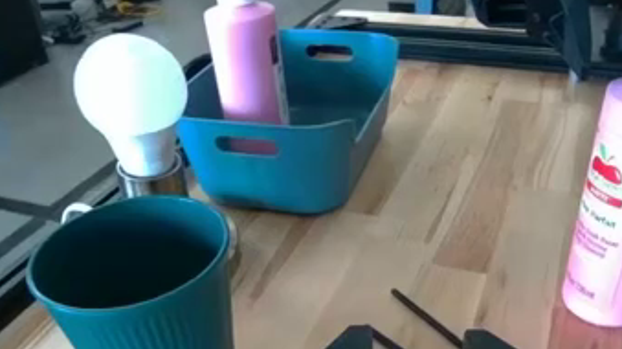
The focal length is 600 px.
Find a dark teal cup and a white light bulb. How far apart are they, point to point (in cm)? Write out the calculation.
Dark teal cup: at (129, 269), depth ≈ 28.7 cm
White light bulb: at (129, 74), depth ≈ 30.8 cm
Offset across the image ≈ 10.2 cm
Depth offset = 30.8 − 28.7 = 2.1 cm
Distance = √(offset across the image² + depth offset²) = √(10.2² + 2.1²) = 10.4 cm
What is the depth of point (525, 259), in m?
0.400
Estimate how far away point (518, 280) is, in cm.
38.5
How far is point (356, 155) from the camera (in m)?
0.452
